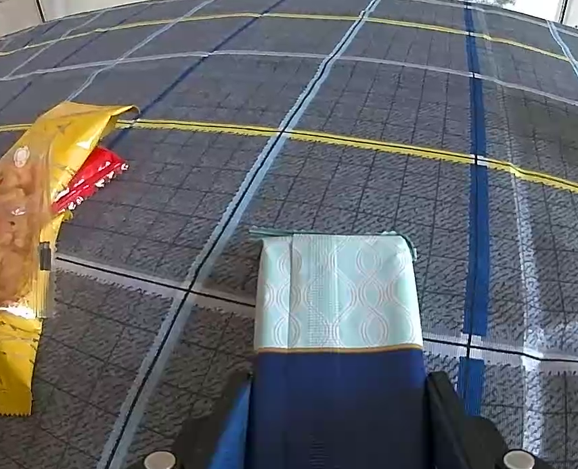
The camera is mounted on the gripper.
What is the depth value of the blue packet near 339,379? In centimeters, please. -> Close to 10.6cm.
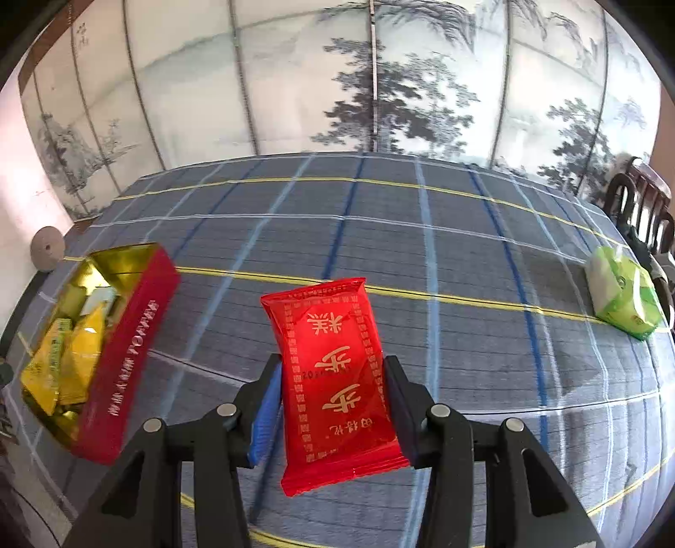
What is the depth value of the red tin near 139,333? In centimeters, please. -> Close to 18.9cm.
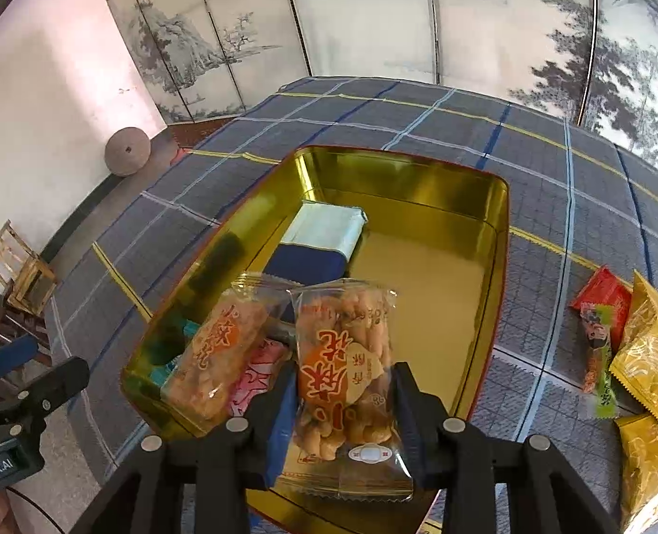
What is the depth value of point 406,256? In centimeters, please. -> Close to 20.7cm.
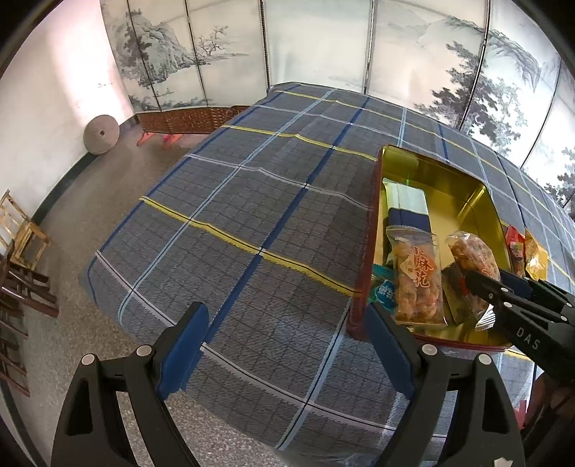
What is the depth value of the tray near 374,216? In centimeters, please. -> Close to 19.2cm.
